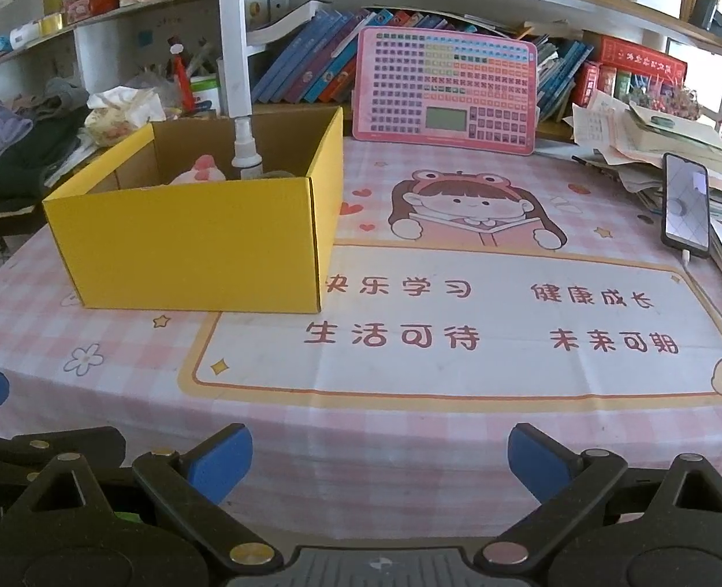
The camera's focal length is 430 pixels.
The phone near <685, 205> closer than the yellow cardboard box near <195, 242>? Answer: nope
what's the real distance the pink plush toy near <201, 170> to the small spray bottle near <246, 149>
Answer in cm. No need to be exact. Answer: 5 cm
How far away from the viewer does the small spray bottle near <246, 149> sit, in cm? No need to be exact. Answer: 42 cm
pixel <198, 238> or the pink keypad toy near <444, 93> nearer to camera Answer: pixel <198, 238>
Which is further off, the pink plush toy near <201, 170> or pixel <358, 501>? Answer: the pink plush toy near <201, 170>
